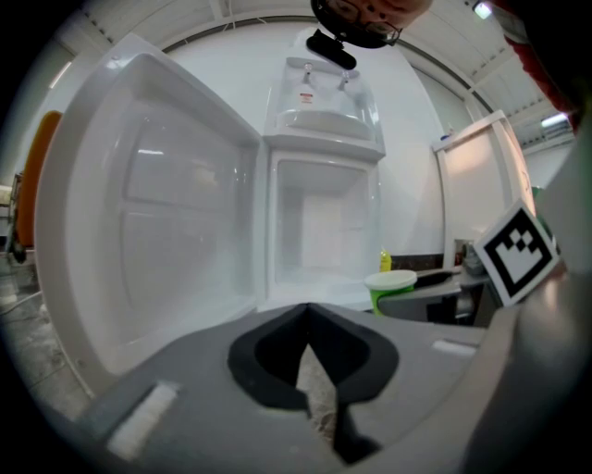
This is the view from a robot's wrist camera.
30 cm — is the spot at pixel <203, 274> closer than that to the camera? Yes
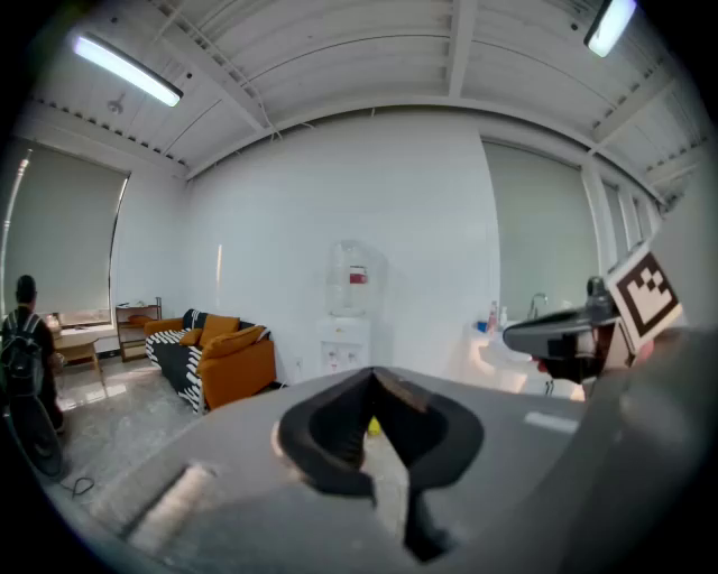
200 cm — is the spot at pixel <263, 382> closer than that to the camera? Yes
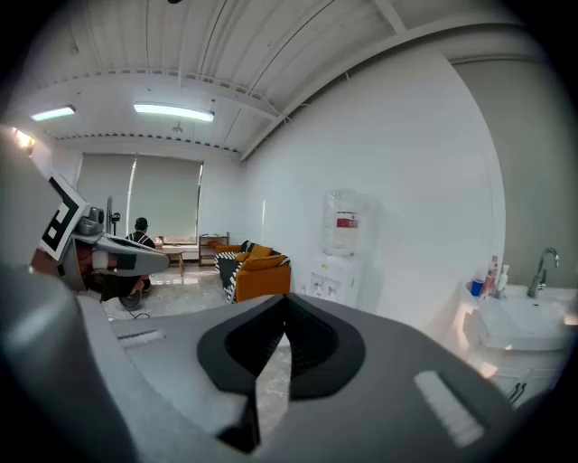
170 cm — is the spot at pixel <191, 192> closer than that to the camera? No
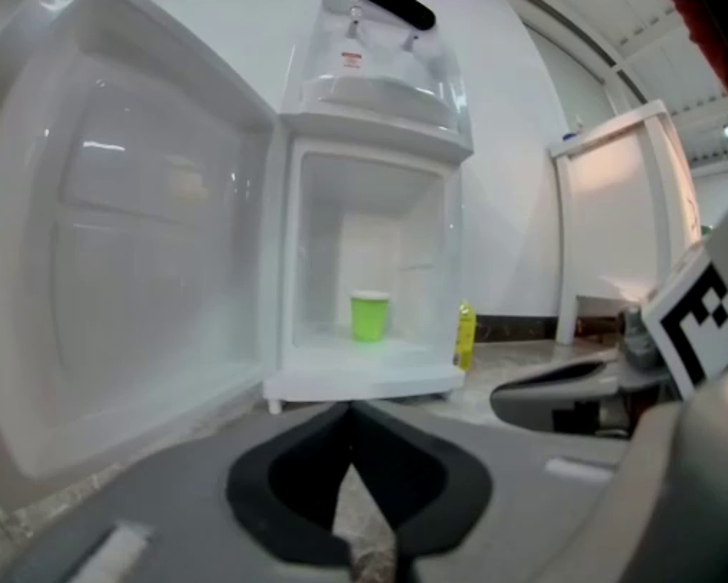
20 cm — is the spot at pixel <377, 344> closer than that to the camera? No
